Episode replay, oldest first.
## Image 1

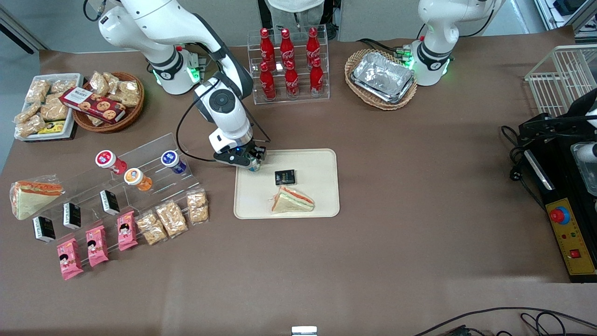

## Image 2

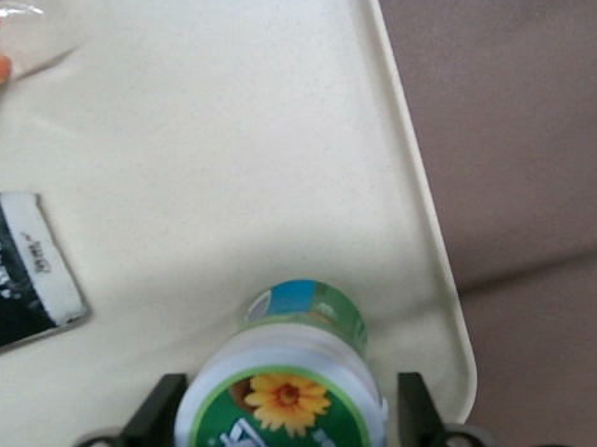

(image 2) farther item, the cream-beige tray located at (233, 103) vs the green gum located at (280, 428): cream-beige tray
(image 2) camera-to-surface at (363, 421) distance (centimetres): 11.9
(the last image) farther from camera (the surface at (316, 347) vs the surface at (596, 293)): surface at (596, 293)
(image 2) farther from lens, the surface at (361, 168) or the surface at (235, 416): surface at (361, 168)
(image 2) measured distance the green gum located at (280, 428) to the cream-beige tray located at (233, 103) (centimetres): 12.7
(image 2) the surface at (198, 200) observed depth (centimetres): 20.3
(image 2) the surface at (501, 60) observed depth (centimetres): 18.9
